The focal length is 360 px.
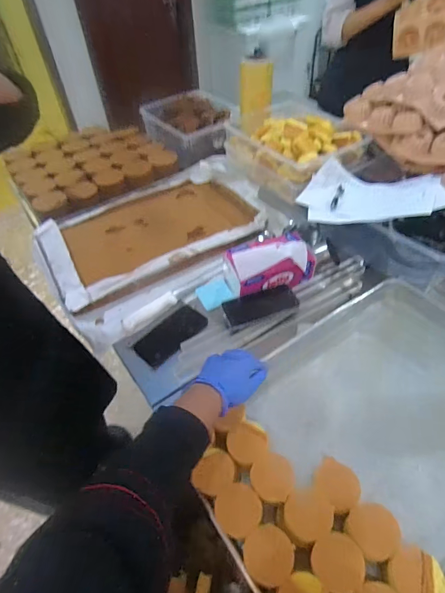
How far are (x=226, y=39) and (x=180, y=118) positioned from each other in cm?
163.2

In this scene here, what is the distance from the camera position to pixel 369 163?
99.9 cm

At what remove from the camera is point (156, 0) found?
213.0 cm

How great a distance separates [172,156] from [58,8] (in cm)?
145.4

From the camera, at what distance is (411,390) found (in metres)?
0.70

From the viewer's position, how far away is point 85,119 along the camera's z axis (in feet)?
7.31

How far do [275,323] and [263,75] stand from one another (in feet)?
2.58

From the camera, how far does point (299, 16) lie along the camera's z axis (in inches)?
82.62

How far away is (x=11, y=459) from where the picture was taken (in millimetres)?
868

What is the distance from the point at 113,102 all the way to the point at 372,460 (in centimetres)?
244.8

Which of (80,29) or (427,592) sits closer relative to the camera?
(427,592)

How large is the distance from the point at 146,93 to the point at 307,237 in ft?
6.45

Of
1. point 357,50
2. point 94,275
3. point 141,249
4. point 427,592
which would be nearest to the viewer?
point 427,592

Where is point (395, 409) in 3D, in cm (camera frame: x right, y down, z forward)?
(32.7, 21.4, 68.1)

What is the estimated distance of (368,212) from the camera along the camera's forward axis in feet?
2.59

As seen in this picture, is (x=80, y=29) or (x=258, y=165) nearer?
(x=258, y=165)

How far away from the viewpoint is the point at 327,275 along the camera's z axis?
851 mm

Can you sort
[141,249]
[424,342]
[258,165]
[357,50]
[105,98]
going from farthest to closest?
1. [105,98]
2. [357,50]
3. [258,165]
4. [141,249]
5. [424,342]

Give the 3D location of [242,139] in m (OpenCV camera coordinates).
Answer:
(0.059, -0.466, 1.072)

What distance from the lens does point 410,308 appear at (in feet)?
2.58

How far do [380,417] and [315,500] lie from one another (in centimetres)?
24.8

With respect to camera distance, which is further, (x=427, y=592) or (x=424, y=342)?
(x=424, y=342)

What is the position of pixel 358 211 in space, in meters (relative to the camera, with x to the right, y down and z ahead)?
(0.302, -0.190, 0.803)
